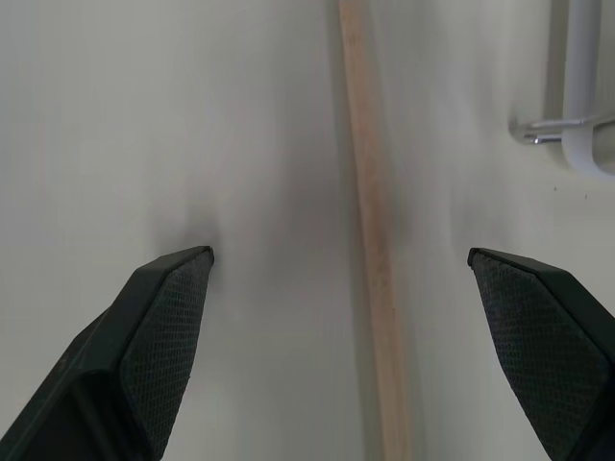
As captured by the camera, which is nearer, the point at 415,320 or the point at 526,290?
the point at 526,290

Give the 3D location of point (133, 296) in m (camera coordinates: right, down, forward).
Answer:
(-0.031, 0.012, 0.067)

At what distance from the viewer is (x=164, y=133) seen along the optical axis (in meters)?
0.103

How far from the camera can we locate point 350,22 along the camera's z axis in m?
0.113

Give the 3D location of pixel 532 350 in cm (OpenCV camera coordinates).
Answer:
(4.4, 2.3, 7.3)

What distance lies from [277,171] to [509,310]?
6.8 centimetres

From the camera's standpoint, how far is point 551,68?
0.402ft

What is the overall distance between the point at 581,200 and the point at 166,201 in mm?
131

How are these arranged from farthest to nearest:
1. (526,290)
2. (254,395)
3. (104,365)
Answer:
(254,395)
(526,290)
(104,365)

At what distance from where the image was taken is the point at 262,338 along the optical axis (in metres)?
0.105

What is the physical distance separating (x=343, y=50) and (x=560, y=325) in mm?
91

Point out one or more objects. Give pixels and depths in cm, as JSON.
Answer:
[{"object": "stick", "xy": [370, 241], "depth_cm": 11.0}]

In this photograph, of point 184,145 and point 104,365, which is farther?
point 184,145

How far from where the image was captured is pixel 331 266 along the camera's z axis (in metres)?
0.108

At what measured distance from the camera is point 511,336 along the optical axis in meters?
0.082

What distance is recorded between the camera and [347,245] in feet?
0.359

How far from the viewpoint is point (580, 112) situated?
0.105 meters

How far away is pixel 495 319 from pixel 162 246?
0.284 ft
